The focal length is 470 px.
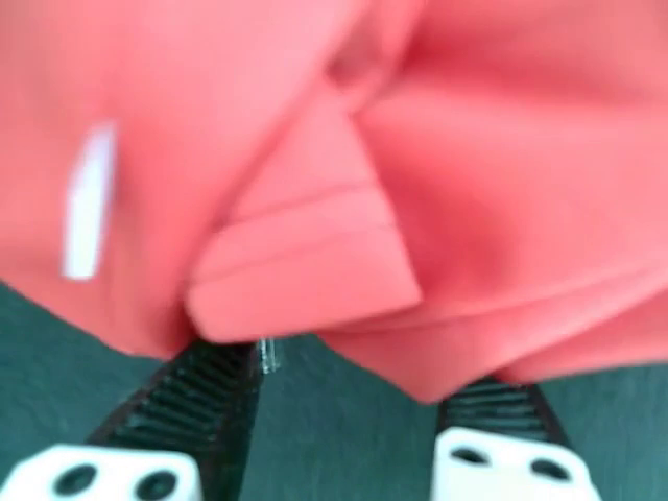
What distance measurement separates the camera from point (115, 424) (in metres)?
0.081

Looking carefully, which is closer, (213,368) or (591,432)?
(213,368)

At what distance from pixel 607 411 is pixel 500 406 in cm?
9.1

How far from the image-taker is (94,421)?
188 millimetres

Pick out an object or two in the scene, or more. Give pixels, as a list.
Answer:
- red fabric (416, 189)

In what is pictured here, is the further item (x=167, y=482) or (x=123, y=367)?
(x=123, y=367)

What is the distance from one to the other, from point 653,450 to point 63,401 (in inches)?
8.39

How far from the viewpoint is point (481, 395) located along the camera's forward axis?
0.093 m

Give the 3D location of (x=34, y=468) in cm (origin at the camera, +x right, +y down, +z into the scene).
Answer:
(-4.2, 3.3, 6.9)

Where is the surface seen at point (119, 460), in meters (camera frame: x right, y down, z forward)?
(-0.030, 0.032, 0.071)

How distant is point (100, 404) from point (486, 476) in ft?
0.529

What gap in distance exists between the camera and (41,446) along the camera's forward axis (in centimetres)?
19.0

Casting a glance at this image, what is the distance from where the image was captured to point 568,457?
0.075 meters

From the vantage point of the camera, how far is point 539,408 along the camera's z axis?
0.088 meters

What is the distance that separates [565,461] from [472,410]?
1.8 cm

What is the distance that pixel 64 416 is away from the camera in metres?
0.187

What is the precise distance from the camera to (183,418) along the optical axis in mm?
87

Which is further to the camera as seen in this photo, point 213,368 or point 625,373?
point 625,373
